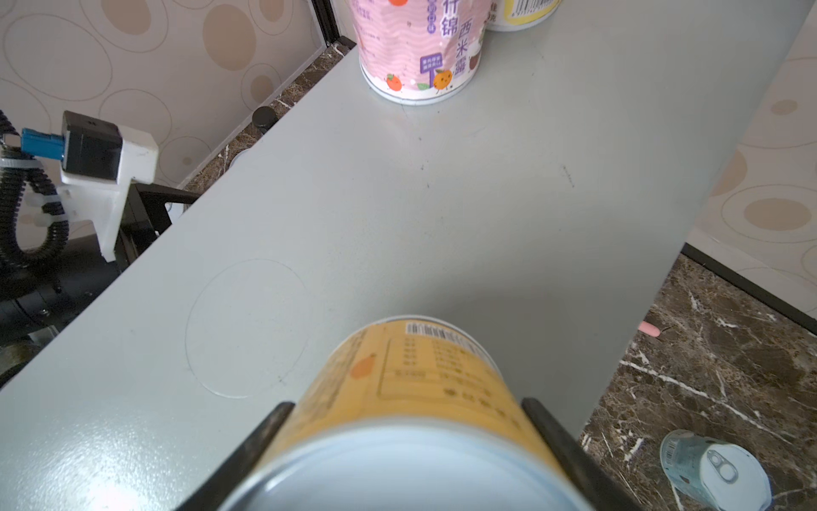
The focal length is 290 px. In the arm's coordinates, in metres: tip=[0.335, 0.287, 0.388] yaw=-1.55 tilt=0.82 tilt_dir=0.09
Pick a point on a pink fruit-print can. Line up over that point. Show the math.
Pink fruit-print can: pixel (418, 38)
Going straight down, the gripper lands at: (409, 405)
Error right in the image ~ 0.008 m
Error up in the image ~ 0.149 m
Image right, in the arm's axes = (cos(yaw), sin(yaw)) = (cos(-1.55), sin(-1.55)) = (0.021, -1.000)
Image up, in the arm's axes = (-sin(yaw), cos(yaw)) = (1.000, 0.021)
Move = error right * image right + error up * image up = 0.008 * (0.021, -1.000) + 0.149 * (1.000, 0.021) = (0.149, -0.005) m
New position = tip + move = (0.335, 0.287) + (0.149, -0.005) = (0.484, 0.282) m
Length of the move = sqrt(0.149**2 + (-0.005)**2) = 0.149 m
Lined up before the move (within 0.02 m)? 0.149 >= 0.02, so no
